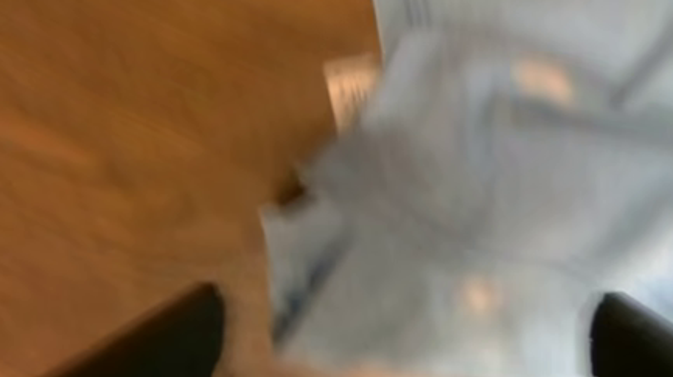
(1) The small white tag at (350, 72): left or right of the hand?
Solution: Left
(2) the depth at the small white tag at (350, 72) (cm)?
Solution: Roughly 20.4 centimeters
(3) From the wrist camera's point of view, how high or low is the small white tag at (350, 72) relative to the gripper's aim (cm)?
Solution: Up by 0.5 centimeters
